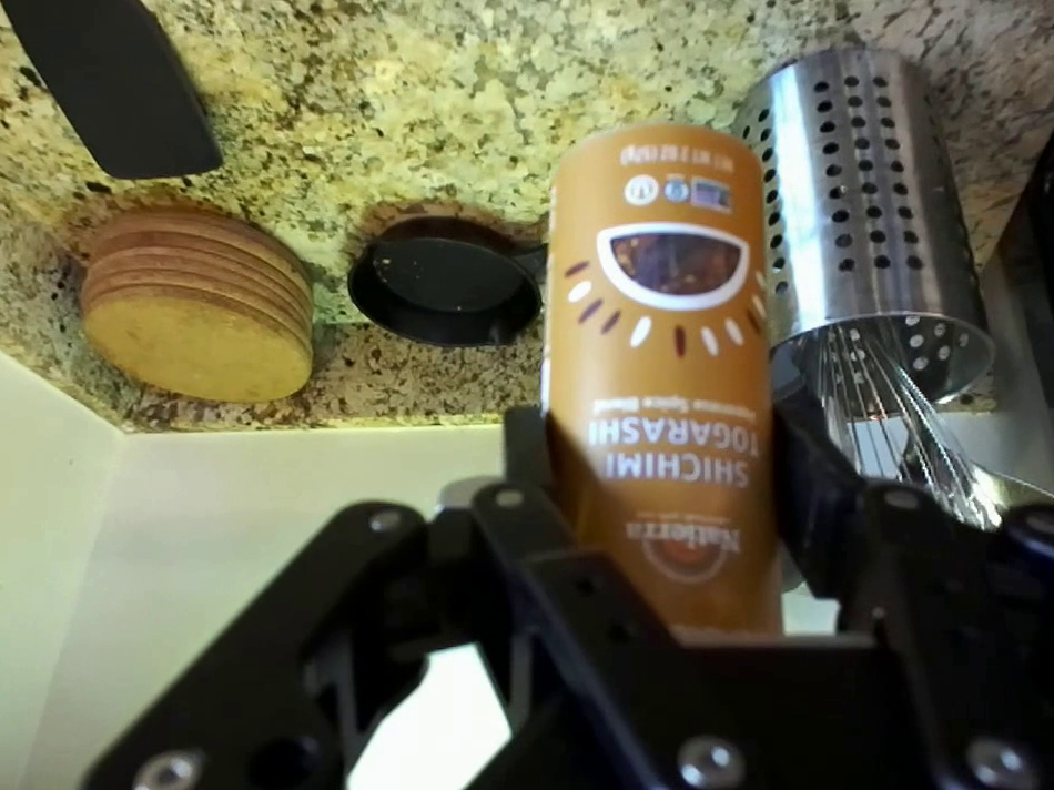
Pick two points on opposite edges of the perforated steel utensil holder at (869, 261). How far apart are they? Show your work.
Physical size ≈ 16.8 cm
Opposite edges: (816, 54), (882, 342)
Size in pixels = sqrt((882 - 816)^2 + (342 - 54)^2) = 295 px
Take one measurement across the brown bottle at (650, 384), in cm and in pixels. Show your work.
Physical size ≈ 4.3 cm
Opposite edges: (544, 389), (768, 379)
Size in pixels = sqrt((768 - 544)^2 + (389 - 379)^2) = 224 px
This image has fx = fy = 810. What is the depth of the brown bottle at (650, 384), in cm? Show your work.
Depth = focal length * physical size / size in pixels = 810 * 4.3 / 224 = 15.5 cm
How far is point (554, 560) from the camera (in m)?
0.102
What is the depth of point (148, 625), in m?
0.706
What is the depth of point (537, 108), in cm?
51.9
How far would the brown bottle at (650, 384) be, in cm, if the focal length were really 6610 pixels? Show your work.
Depth = focal length * physical size / size in pixels = 6610 * 4.3 / 224 = 126.9 cm
